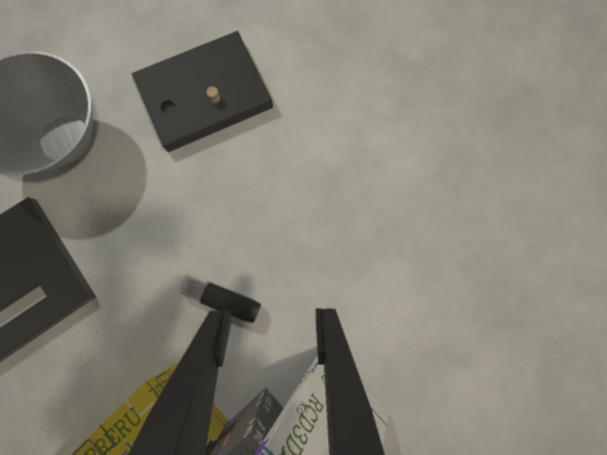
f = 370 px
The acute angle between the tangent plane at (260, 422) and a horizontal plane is 90°.
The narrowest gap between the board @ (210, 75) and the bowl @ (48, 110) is 33mm.
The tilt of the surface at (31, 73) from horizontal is 63°.
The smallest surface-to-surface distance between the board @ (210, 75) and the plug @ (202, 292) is 90mm.
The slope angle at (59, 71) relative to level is 64°.
